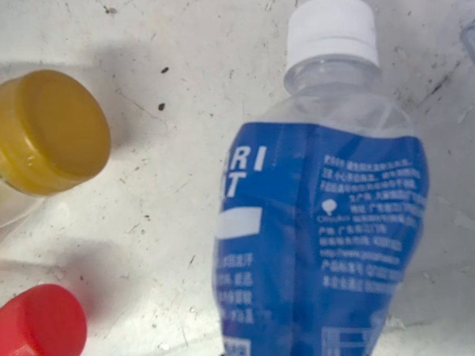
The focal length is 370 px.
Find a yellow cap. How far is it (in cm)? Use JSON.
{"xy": [43, 133], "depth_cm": 11.7}
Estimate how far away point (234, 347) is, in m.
0.075
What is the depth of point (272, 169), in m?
0.086
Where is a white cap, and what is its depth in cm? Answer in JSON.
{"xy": [334, 23], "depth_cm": 11.5}
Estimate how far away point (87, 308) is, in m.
0.161
